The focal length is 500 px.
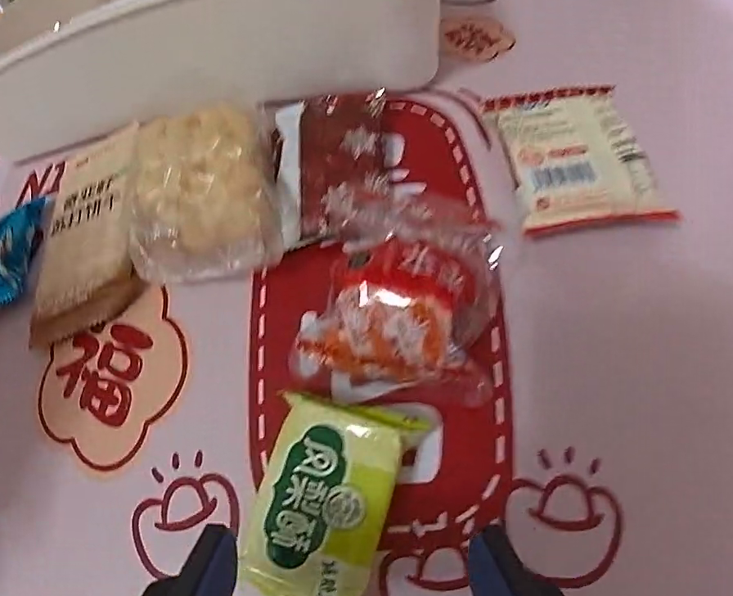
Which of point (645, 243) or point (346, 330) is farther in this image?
point (645, 243)

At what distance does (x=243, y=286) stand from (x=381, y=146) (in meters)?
0.09

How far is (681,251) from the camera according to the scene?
187 mm

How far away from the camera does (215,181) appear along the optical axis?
195 millimetres

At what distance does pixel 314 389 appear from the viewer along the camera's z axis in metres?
0.18

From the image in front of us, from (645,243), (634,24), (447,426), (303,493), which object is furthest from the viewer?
(634,24)

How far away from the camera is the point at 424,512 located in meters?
0.15

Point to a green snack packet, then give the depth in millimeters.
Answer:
[321,504], 140 millimeters

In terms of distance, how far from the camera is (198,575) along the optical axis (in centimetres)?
8.4

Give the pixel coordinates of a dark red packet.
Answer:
[341, 167]

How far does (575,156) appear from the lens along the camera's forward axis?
19.7 cm

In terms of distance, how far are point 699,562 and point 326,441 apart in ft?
0.45

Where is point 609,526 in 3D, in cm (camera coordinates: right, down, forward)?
(8.2, 7.1, 13.9)

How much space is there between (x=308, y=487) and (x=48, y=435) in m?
0.13

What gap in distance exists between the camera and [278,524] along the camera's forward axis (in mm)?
137

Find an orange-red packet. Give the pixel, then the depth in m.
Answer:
(392, 324), 0.154 m

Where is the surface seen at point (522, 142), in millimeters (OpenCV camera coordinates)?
(68, -71, 207)

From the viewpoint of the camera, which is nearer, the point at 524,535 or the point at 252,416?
the point at 524,535

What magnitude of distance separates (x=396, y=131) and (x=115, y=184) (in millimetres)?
142

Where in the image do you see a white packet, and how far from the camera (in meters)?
[580,160], 0.195 meters

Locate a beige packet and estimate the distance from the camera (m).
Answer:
[84, 233], 0.219 m

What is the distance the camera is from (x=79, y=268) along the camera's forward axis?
208 millimetres

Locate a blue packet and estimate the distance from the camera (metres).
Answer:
(6, 254), 0.213 metres
